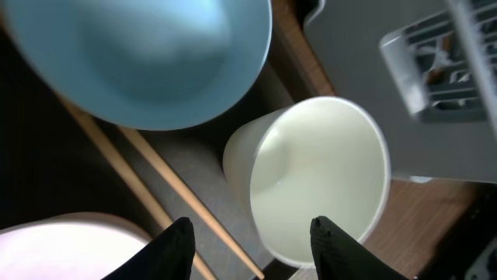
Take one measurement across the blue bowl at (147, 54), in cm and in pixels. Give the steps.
Actual span ≈ 10.2 cm
Edge pixels: (30, 65), (262, 65)
Span in pixels = 262 − 30 = 232 px
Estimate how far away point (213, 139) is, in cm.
17.9
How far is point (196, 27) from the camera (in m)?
0.165
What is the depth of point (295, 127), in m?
0.174
